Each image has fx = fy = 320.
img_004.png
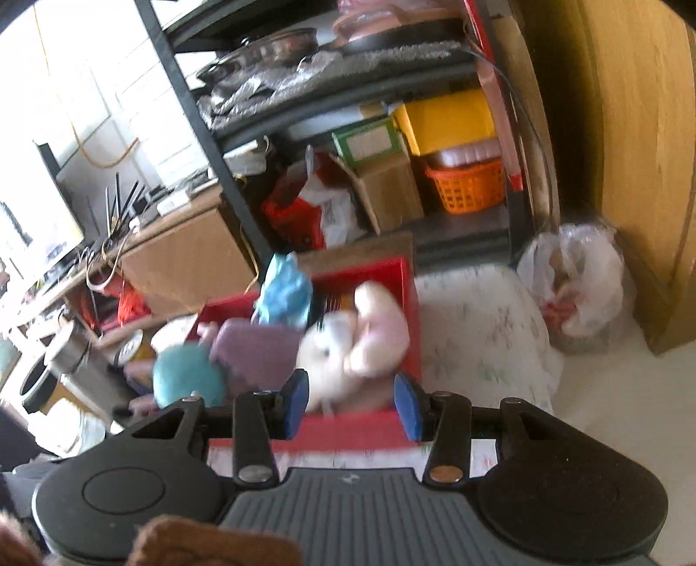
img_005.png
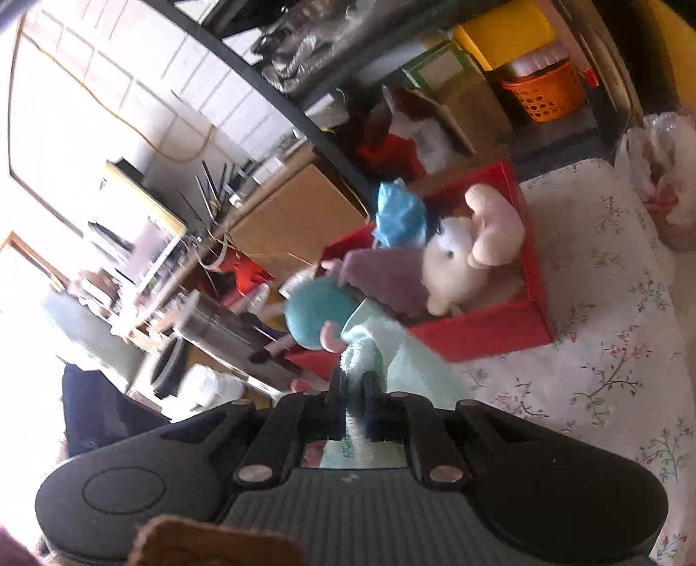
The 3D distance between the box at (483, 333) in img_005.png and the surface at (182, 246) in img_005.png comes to 54 inches.
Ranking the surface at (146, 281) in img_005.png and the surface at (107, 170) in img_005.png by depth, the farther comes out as the surface at (146, 281) in img_005.png.
